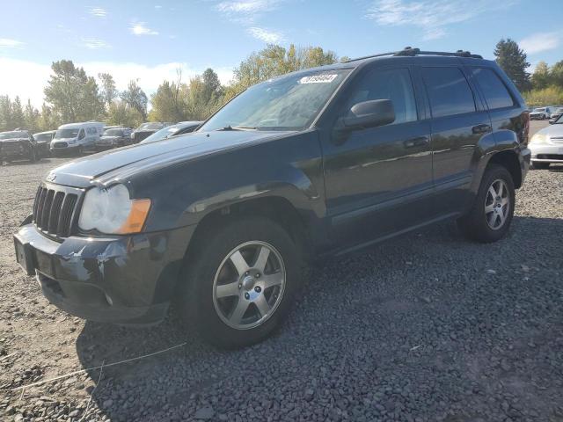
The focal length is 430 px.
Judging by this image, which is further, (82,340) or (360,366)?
(82,340)

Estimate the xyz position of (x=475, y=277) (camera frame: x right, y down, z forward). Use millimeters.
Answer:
(1691, 579, 3715)

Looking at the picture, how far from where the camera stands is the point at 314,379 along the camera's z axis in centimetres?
240

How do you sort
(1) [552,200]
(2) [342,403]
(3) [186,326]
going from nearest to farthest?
(2) [342,403] < (3) [186,326] < (1) [552,200]

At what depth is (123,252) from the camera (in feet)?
7.36

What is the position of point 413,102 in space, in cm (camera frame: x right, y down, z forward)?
(114, -94, 369)

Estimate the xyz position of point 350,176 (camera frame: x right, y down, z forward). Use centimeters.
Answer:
(51, -25, 312)

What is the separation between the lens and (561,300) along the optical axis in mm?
3195

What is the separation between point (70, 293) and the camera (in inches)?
94.3

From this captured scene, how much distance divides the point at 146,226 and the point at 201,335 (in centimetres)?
78

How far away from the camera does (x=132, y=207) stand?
2289 mm

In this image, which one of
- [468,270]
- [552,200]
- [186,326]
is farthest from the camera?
[552,200]

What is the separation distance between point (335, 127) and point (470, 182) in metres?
1.86

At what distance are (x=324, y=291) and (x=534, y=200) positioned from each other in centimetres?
462

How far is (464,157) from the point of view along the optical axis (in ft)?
13.4

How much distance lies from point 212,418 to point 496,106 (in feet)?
13.4

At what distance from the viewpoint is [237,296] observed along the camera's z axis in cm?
268

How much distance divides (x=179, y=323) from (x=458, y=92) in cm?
330

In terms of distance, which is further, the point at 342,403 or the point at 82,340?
the point at 82,340

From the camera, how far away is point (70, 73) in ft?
237

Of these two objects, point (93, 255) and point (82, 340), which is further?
point (82, 340)

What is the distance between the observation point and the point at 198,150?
8.95 ft

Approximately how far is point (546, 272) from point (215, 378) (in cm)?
303
